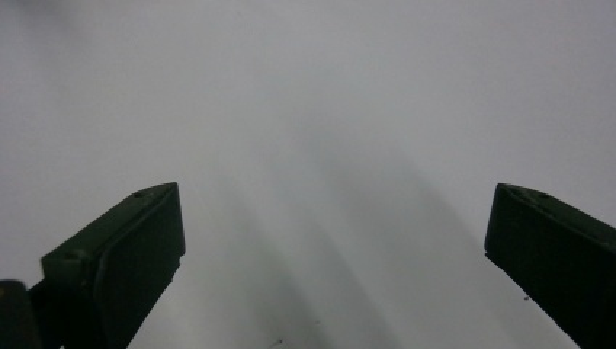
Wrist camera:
Report the point-to-point distance between the spot at pixel (542, 39) and the spot at pixel (170, 66). I need it in centimeters.
26

Which is the more distant of the spot at pixel (207, 77) and the spot at pixel (542, 39)?
spot at pixel (542, 39)

Distance to the spot at pixel (167, 117) exceeds distance to the spot at pixel (124, 304) by how much? I need it in centimeters.
12

